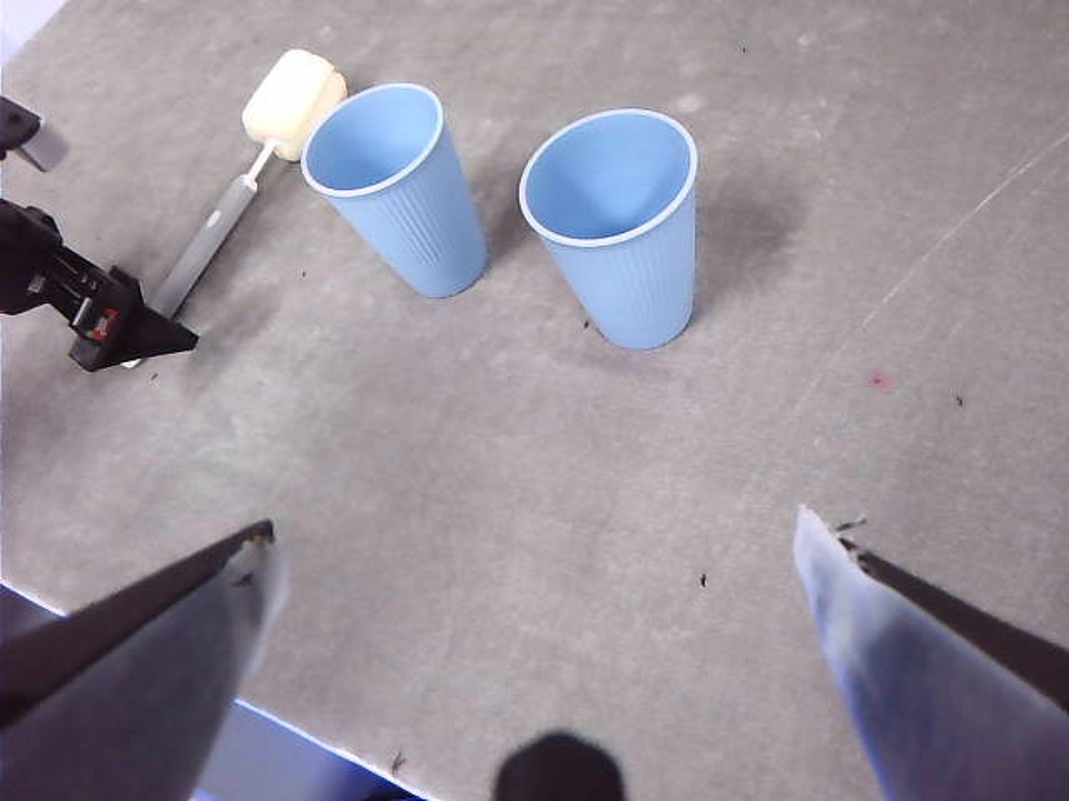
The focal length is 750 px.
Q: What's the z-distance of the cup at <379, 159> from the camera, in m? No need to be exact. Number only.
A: 0.45
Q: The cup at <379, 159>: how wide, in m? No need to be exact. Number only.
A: 0.07
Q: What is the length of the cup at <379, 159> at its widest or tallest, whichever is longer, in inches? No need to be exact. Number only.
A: 5
